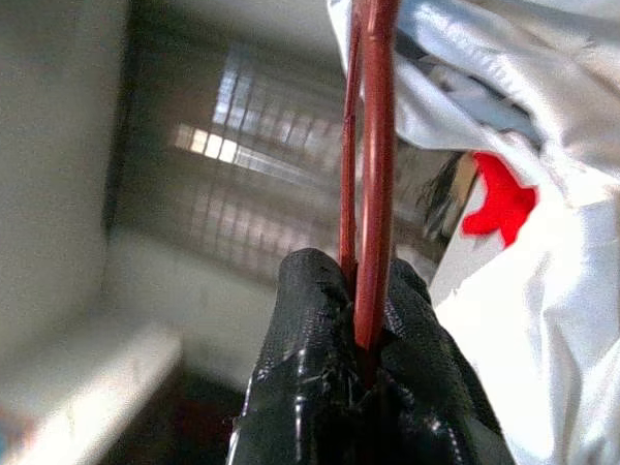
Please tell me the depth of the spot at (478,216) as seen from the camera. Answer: The spot at (478,216) has a depth from the camera of 636 millimeters.
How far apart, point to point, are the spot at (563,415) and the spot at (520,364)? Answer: Taking depth into account, the spot at (563,415) and the spot at (520,364) are 38 millimeters apart.
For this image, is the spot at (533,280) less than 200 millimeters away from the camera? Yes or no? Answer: No
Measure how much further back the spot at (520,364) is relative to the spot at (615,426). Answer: The additional distance from the camera to the spot at (520,364), beyond the spot at (615,426), is 47 millimeters.
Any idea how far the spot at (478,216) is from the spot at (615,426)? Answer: Taking depth into account, the spot at (478,216) and the spot at (615,426) are 455 millimeters apart.
